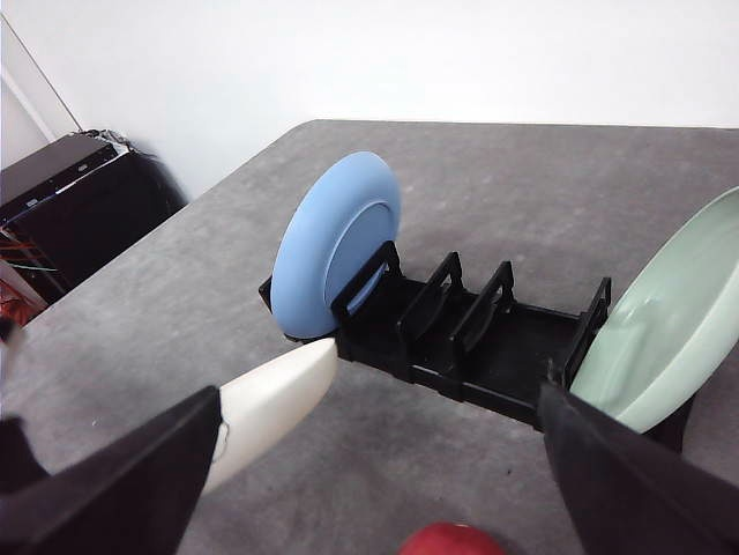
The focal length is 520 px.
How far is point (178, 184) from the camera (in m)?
1.741
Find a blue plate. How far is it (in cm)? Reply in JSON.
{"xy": [337, 242], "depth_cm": 46.1}
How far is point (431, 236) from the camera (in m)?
0.663
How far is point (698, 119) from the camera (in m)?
0.662
